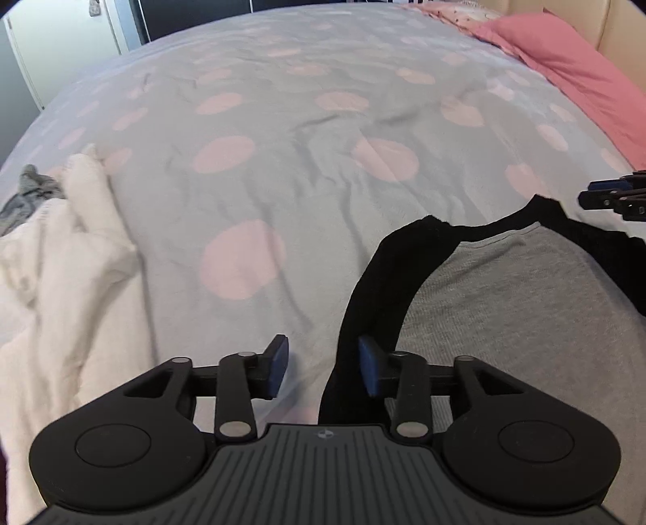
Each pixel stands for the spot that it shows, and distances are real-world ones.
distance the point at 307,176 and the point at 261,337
About 16.3 centimeters.
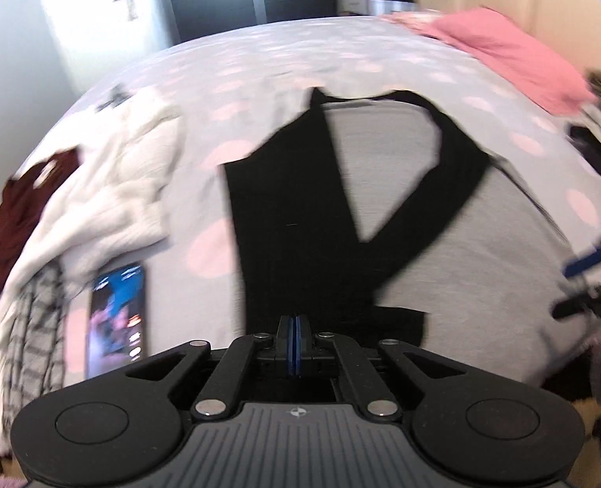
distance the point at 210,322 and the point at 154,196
About 18.4 centimeters.
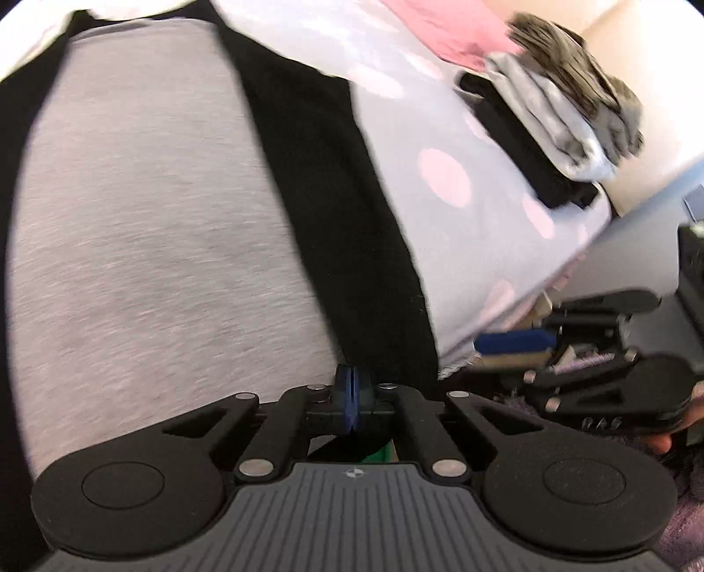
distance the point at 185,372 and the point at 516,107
About 47.3 centimeters.
